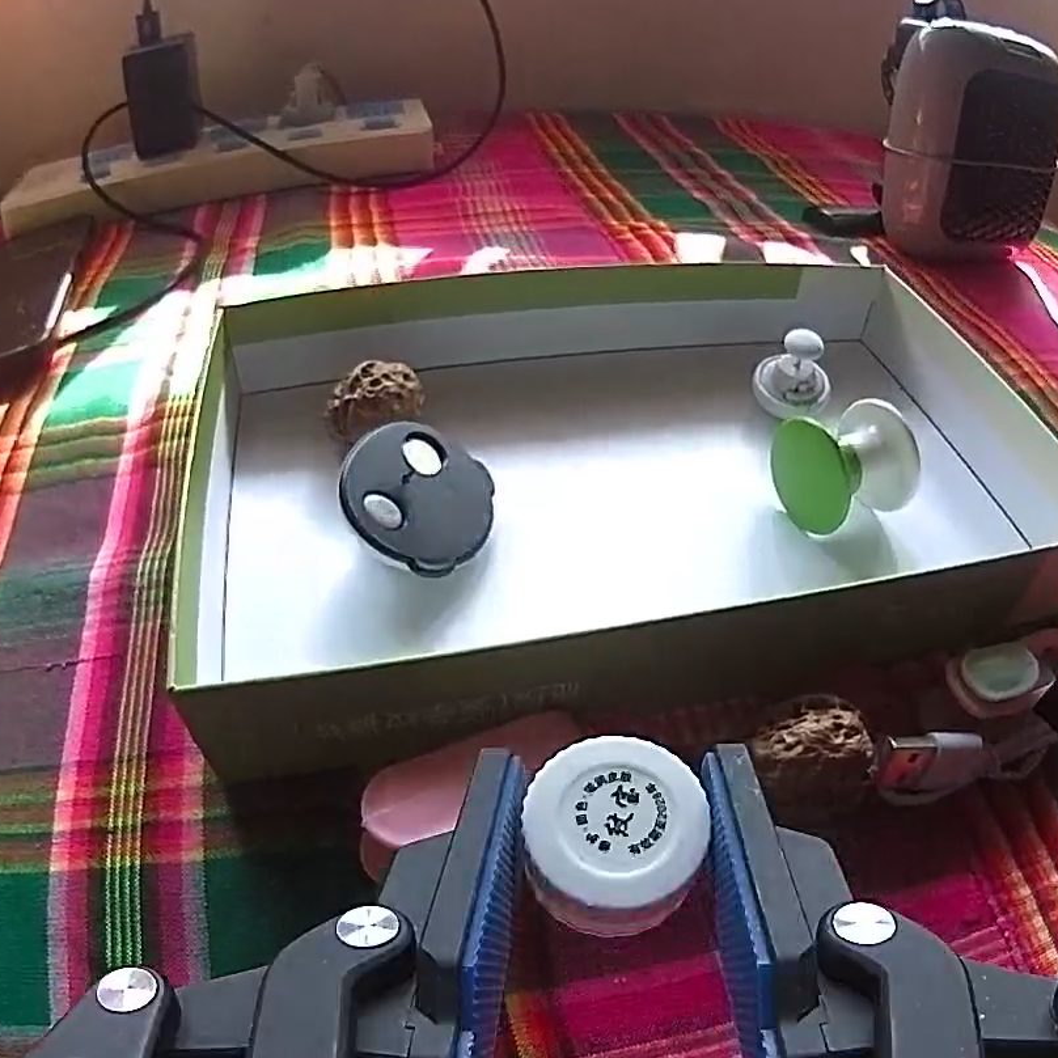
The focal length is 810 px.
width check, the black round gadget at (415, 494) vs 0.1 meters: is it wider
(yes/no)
no

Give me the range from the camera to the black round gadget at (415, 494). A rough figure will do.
0.20 meters

